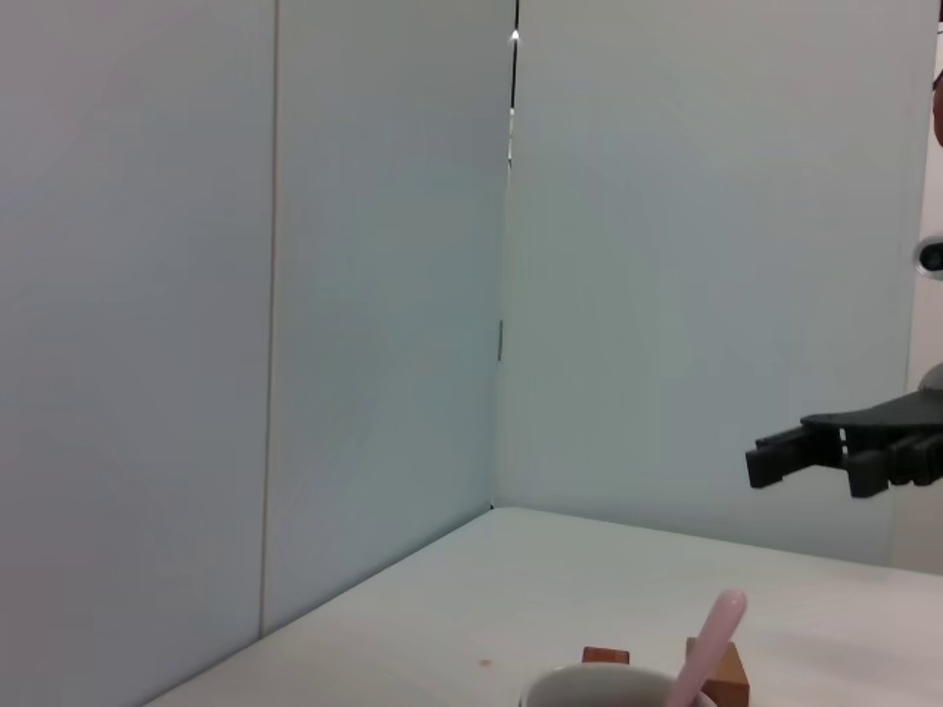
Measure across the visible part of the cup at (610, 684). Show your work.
Actual span ≈ 6.0 cm
Endpoints: (531, 684), (672, 684)
Span in the image = 672 − 531 = 141 px
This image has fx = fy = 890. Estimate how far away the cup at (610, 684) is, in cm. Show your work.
Distance from the camera = focal length × actual span ÷ span in the image = 890 × 6.0 ÷ 141 = 37.9 cm
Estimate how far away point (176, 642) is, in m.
0.544
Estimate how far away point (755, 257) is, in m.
0.890
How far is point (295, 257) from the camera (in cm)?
62.2
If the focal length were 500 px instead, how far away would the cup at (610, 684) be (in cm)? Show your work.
Distance from the camera = focal length × actual span ÷ span in the image = 500 × 6.0 ÷ 141 = 21.3 cm
